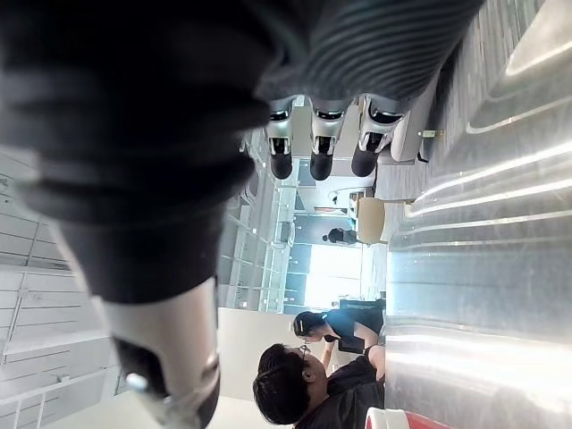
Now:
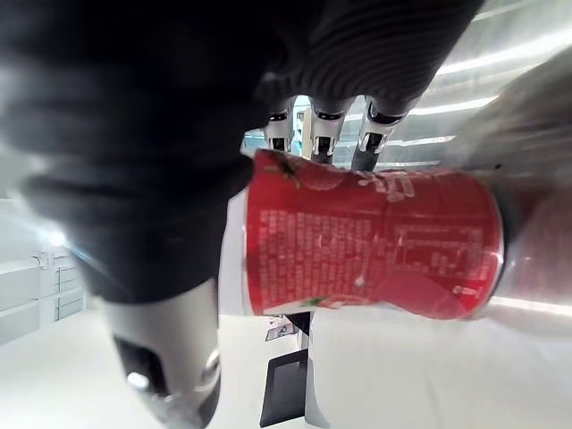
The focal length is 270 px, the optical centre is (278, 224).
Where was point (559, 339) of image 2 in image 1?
out of view
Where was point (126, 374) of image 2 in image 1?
on the gripper
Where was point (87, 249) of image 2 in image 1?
moved
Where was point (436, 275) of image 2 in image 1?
out of view
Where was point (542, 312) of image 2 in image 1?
out of view
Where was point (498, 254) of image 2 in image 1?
out of view
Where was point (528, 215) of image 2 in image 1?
out of view
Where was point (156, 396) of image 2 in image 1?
on the gripper
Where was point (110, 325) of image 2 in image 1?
on the gripper
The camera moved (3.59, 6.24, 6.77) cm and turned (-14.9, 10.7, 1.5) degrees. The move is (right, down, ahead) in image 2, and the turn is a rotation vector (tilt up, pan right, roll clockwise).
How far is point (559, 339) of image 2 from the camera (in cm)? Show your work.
In image 1: out of view, so can't triangulate
Depth ~ 10.4 cm
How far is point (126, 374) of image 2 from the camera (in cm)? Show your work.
In image 1: it moves with the camera, so can't triangulate
Depth ~ 6.6 cm
